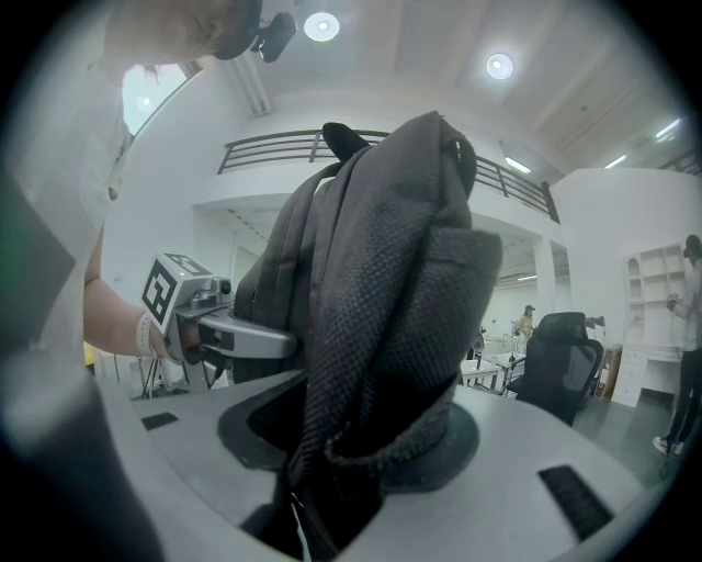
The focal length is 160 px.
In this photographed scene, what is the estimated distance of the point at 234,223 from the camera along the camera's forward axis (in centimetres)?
258.3

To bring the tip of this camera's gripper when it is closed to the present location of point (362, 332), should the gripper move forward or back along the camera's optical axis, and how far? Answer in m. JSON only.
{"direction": "back", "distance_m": 0.043}

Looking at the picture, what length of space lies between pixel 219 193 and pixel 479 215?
134.74 inches

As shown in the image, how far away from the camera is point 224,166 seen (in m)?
1.923

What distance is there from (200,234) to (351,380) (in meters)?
3.005

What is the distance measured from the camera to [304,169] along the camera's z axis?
1766 mm

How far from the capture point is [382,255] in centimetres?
6.7

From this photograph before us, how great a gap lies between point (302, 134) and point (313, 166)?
0.845 m

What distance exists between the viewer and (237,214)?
249.8 centimetres

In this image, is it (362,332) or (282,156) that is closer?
(362,332)

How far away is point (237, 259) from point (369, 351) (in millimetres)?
3618

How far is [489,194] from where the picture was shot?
5.676 ft

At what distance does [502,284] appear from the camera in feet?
14.246

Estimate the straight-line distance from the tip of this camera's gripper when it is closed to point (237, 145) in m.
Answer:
3.557

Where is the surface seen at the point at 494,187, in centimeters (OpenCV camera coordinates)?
(228.9, -152.3, 193.8)

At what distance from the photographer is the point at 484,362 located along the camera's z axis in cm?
160.5

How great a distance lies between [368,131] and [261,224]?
8.019ft

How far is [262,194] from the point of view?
5.686 ft

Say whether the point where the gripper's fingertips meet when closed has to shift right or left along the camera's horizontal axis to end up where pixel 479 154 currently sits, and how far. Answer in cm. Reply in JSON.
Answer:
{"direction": "right", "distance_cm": 234.0}

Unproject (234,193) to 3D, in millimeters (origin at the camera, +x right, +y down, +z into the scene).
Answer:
(-1514, -1143, 1724)

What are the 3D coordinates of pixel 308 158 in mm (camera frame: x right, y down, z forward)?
(-585, -1698, 1926)

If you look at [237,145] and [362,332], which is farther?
[237,145]

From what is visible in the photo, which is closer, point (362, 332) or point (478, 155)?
point (362, 332)

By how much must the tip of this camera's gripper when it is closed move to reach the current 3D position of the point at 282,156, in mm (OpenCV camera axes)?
(-986, -1866, 1837)

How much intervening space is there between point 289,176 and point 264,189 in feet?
1.108
